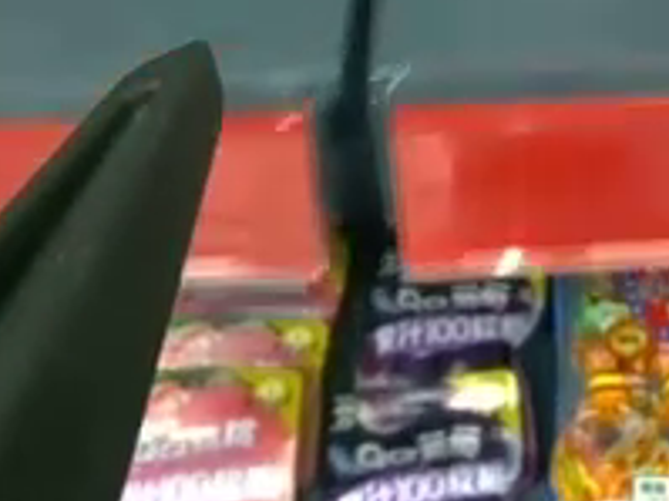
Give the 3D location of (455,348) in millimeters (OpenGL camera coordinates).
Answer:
(73, -57, -652)

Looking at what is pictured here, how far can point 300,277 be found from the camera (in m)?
0.273

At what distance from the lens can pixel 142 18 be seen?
0.278 meters

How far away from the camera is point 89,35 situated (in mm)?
277

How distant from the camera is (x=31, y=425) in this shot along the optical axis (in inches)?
3.43

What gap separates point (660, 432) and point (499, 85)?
391 millimetres

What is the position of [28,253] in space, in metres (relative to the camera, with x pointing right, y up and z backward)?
(-0.025, 0.000, -0.100)

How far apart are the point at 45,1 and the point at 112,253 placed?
0.669 feet

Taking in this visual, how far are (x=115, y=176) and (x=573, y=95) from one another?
0.505 feet

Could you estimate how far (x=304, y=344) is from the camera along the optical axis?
0.663 meters

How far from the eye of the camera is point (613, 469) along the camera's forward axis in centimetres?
57.5

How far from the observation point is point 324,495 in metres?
0.624

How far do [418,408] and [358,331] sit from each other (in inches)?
2.56

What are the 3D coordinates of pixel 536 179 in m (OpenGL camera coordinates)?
(0.046, 0.016, -0.248)

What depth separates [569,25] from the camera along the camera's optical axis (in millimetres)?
249

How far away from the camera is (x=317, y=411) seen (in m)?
0.651
